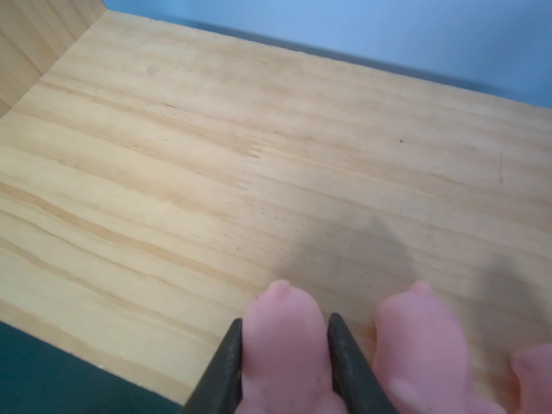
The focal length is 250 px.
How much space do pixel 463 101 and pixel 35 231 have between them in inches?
9.87

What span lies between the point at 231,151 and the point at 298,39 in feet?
0.716

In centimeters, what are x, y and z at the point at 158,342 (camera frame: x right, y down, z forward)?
(-4.9, 5.3, 10.8)

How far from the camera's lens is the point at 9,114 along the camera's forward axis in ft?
0.506

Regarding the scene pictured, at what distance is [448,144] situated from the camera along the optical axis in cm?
13.9

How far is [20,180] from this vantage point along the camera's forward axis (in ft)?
0.452

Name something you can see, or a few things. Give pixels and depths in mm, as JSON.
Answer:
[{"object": "pink pig", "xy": [282, 338], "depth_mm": 83}]

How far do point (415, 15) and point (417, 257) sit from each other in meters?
0.242

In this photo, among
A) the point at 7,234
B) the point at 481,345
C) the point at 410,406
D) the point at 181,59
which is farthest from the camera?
the point at 181,59

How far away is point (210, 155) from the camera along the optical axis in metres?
0.140

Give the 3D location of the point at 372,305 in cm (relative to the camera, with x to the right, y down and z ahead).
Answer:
(4.2, 4.0, 11.1)

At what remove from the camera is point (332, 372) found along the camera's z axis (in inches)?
3.29

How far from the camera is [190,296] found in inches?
4.51

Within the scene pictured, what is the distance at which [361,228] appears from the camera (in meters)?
0.123

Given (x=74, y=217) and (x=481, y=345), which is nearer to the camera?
(x=481, y=345)

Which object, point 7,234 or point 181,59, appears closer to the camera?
point 7,234

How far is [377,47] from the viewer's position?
0.267 metres

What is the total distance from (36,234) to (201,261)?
0.279ft
